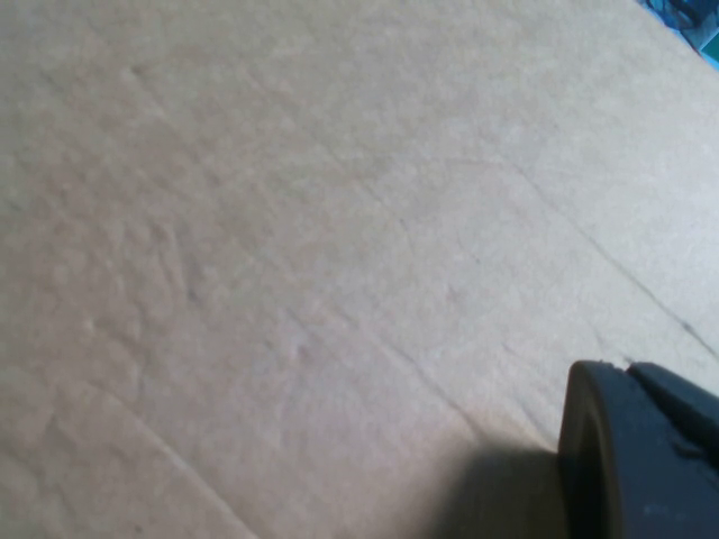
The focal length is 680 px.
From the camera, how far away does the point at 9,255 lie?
164 millimetres

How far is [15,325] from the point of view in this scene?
0.155 m

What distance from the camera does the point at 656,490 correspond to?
0.078 metres

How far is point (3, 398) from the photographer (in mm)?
147

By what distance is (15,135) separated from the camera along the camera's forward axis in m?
0.182

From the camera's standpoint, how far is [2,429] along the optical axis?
143 mm

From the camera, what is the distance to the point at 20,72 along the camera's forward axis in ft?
0.633
